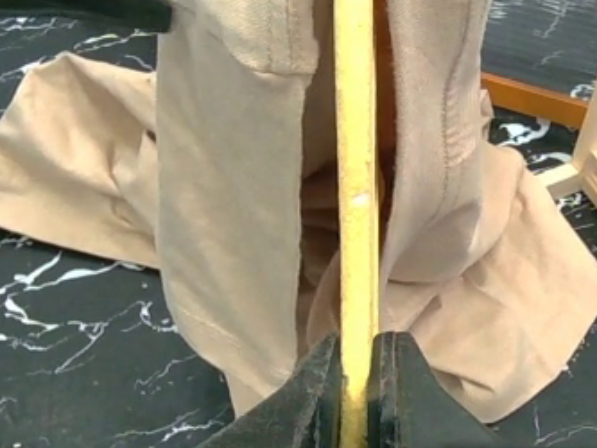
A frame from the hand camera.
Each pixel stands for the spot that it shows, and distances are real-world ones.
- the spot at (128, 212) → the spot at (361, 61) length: 389 millimeters.
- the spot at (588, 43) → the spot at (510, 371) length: 336 millimeters.
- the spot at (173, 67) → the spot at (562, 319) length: 296 millimeters.
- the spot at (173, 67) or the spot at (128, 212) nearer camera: The spot at (173, 67).
